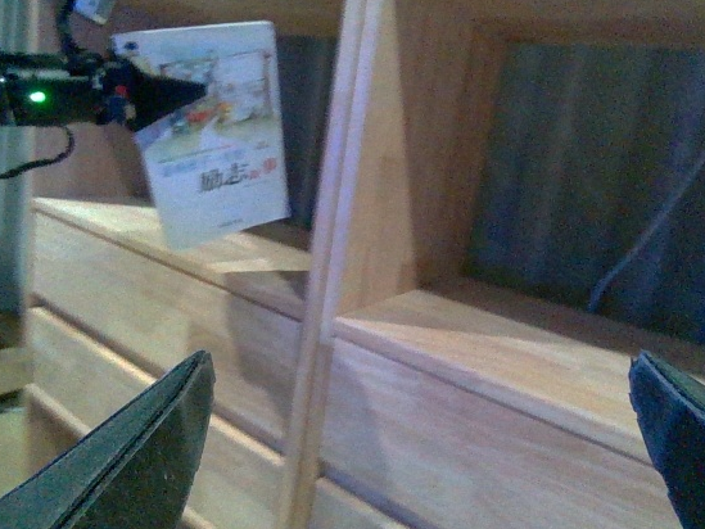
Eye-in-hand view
<question>Tell me the distance between the camera and the point at (382, 362). I need it in cm.</question>
<answer>I'd estimate 47.1 cm.</answer>
<question>between the point at (663, 381) and the book near (215, 134) which is further from camera</question>
<answer>It's the book near (215, 134).</answer>
<question>is the point at (27, 191) closer than 40 cm to the camera
Return a boolean.</question>
<answer>False</answer>
